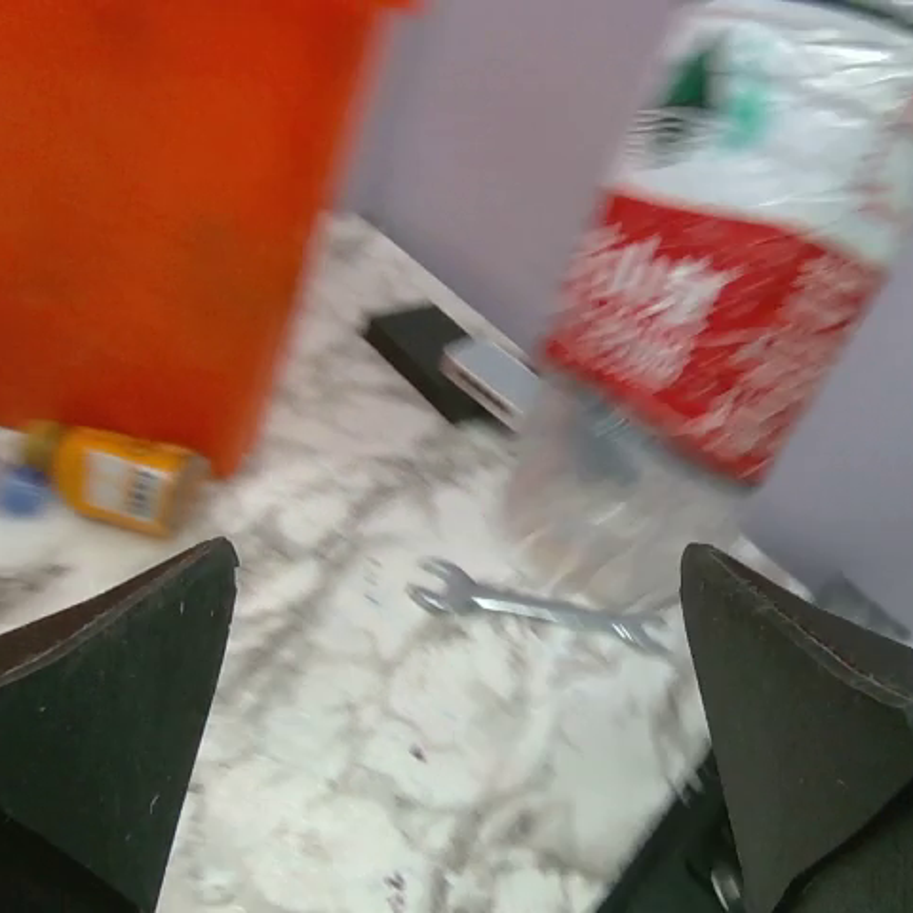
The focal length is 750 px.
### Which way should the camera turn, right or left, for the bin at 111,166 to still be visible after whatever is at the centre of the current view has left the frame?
left

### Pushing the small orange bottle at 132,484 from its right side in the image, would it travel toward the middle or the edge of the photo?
the edge

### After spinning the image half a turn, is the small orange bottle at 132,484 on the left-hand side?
no

